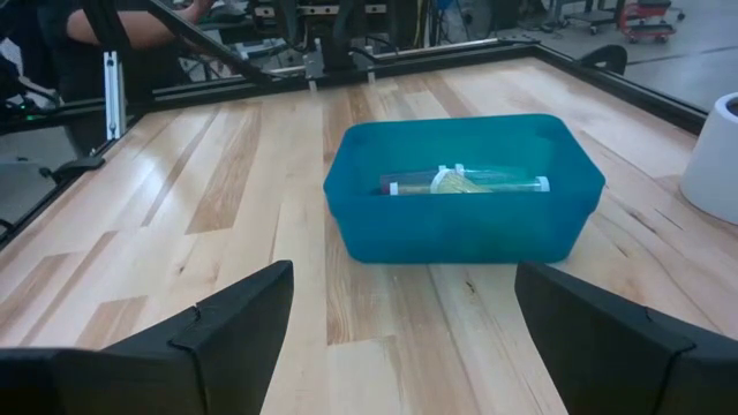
How far off is the basket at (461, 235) from the hand's fingertips in millimeters? Tell me briefly.
About 161 millimetres straight-line.
